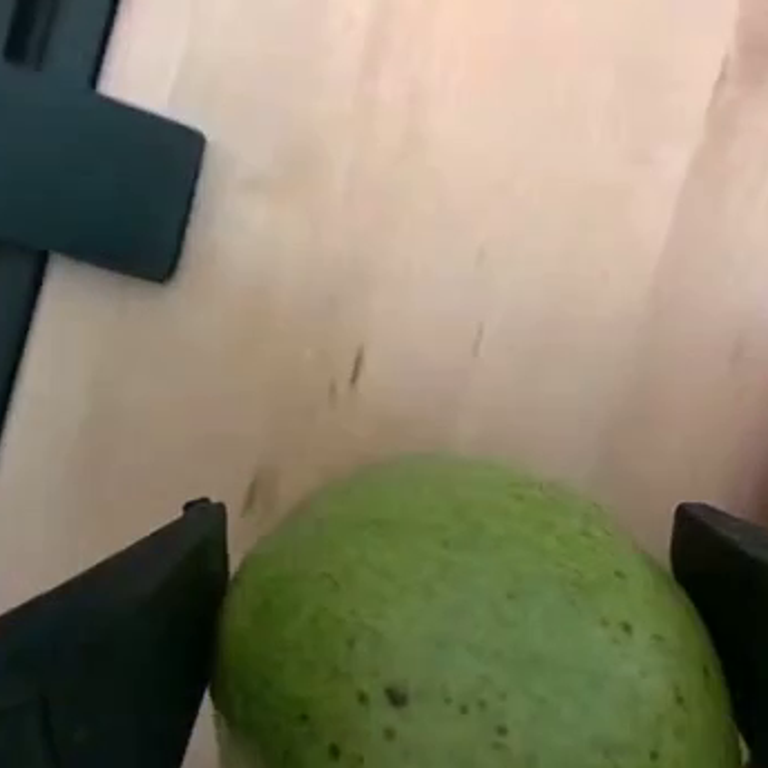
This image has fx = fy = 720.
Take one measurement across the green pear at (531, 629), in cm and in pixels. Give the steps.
True span ≈ 5.7 cm
Edge pixels: (219, 629), (704, 629)
Span in pixels = 704 - 219 = 485 px
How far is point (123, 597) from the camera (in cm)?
7.5
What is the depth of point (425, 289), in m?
0.126
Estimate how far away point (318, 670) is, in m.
0.075
